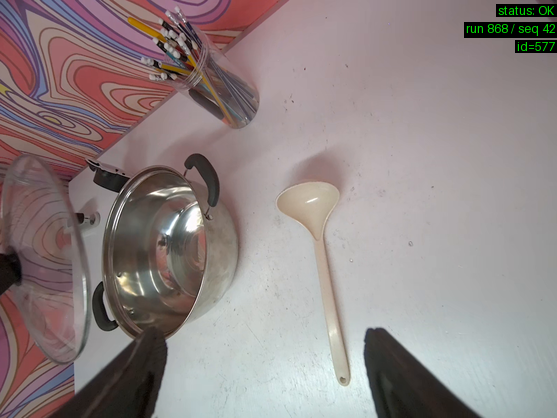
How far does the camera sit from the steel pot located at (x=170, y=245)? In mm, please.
512 mm from the camera.

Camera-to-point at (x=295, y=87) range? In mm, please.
Around 418 mm.

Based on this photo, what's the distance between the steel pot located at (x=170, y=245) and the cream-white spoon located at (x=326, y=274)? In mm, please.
roughly 351 mm

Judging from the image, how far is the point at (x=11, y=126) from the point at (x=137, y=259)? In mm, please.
Somewhere around 500 mm.

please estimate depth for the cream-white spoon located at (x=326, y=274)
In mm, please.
Roughly 354 mm.

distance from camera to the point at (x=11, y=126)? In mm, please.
I'd say 566 mm.

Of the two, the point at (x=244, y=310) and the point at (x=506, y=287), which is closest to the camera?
It looks like the point at (x=506, y=287) is nearer.

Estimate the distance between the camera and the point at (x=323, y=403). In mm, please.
Its depth is about 344 mm.

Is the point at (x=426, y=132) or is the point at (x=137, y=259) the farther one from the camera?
Farther: the point at (x=137, y=259)

